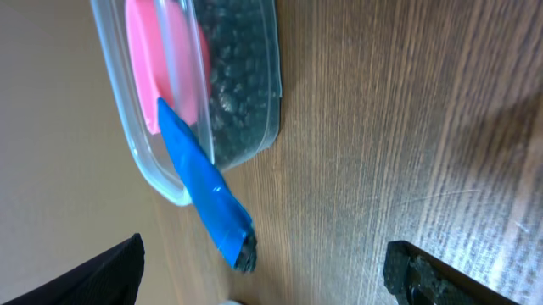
nearer the camera? the surface at (130, 288) or the surface at (377, 201) surface at (130, 288)
nearer the camera? the surface at (344, 117) or the surface at (467, 159) surface at (467, 159)
nearer the camera? the surface at (356, 158) or the surface at (15, 41) surface at (356, 158)
Work out how far the surface at (460, 174) is from the camera's viewpoint. Give it in inches. 4.3
Say how far the surface at (460, 174) is from the surface at (344, 117). Give it in inches. 2.3
How far would I have to move to get from the surface at (15, 41) to the surface at (377, 201) in a straight line? Give it in inches. 19.2
